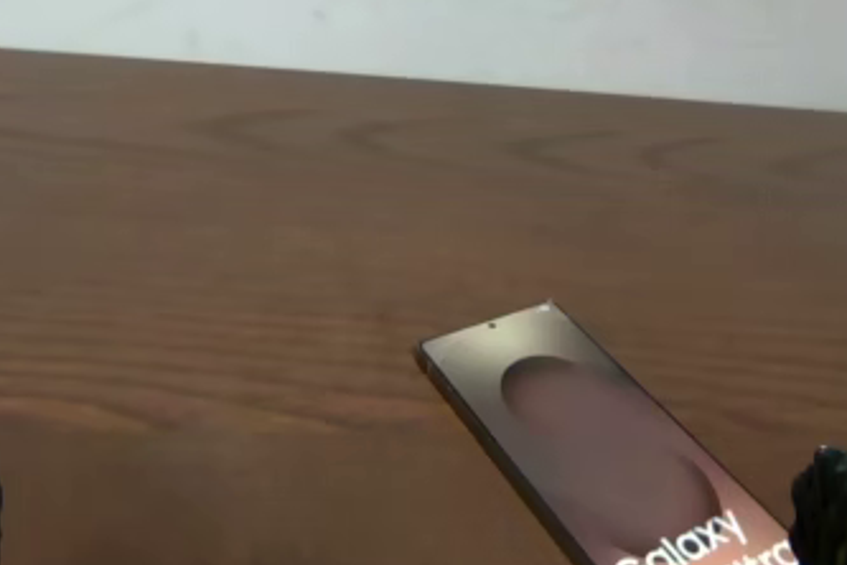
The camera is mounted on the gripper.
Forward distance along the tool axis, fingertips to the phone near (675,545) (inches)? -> 5.3 inches.
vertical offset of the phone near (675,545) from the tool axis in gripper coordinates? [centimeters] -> 16.2 centimeters down.
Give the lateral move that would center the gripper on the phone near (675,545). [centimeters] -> 9.2 centimeters to the right.
